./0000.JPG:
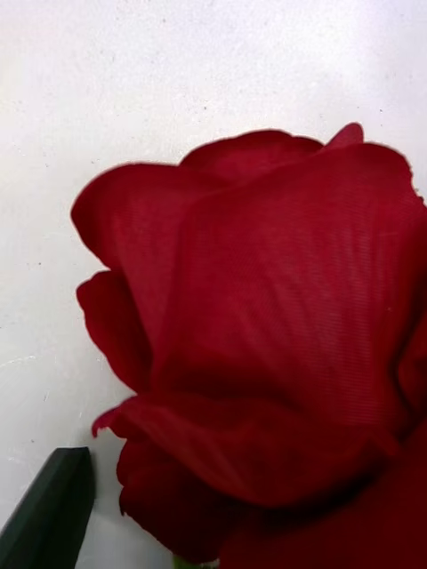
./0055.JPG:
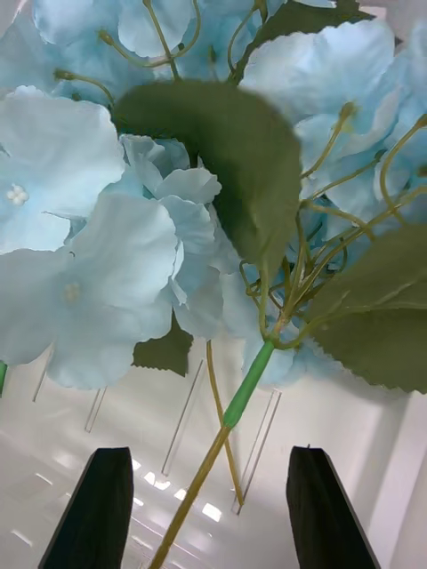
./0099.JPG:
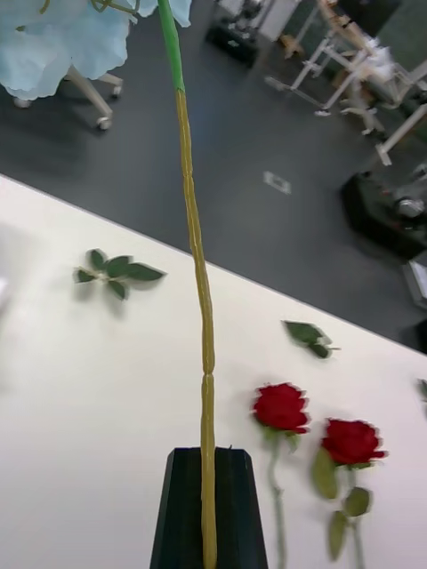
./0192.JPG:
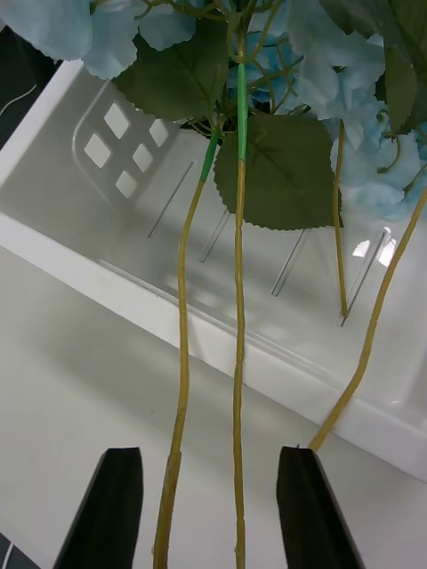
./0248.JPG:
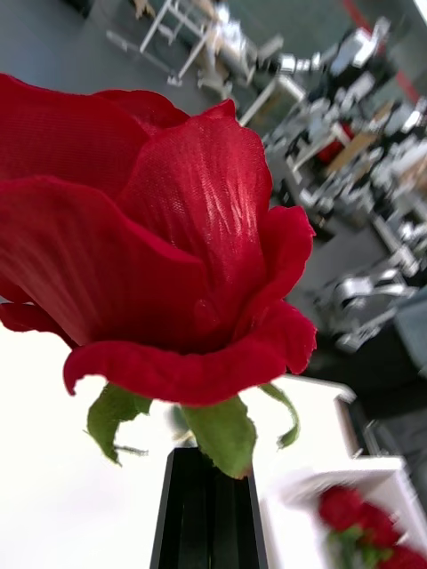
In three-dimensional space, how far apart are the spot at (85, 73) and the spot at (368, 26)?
The spot at (85, 73) and the spot at (368, 26) sit about 465.1 cm from each other.
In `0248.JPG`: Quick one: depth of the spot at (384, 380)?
The distance from the camera to the spot at (384, 380) comes out to 118.6 cm.
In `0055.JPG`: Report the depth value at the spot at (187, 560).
The distance from the camera to the spot at (187, 560) is 19.6 cm.
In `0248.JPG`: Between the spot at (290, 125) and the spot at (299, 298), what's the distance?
Measured point to point, the spot at (290, 125) and the spot at (299, 298) are 123.4 cm apart.
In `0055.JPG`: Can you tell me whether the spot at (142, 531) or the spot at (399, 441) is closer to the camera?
Out of the spot at (142, 531) and the spot at (399, 441), closest to the camera is the spot at (399, 441).
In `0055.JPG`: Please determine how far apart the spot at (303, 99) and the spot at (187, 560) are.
The Euclidean distance from the spot at (303, 99) to the spot at (187, 560) measures 24.1 cm.
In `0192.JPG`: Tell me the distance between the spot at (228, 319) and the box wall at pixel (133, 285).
Between the spot at (228, 319) and the box wall at pixel (133, 285), the distance is 10.8 cm.
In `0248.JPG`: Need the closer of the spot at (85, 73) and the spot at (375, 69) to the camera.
Between the spot at (375, 69) and the spot at (85, 73), the nearer to the camera turns out to be the spot at (375, 69).
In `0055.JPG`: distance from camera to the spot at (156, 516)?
Looking through the camera, the spot at (156, 516) is about 21.1 cm away.
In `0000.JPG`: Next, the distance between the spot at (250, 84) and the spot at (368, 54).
The 3D distance between the spot at (250, 84) and the spot at (368, 54) comes to 4.1 cm.
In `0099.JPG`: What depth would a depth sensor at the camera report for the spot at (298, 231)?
The spot at (298, 231) appears at a camera distance of 237.2 cm.
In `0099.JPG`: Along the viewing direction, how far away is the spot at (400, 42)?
The spot at (400, 42) has a depth from the camera of 502.8 cm.
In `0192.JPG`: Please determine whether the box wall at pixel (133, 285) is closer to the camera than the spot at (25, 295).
yes
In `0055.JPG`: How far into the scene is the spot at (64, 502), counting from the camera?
The spot at (64, 502) lies at roughly 21.0 cm from the camera.
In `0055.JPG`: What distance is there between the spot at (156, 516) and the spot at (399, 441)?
In the real scene, the spot at (156, 516) and the spot at (399, 441) are separated by 14.9 cm, point to point.
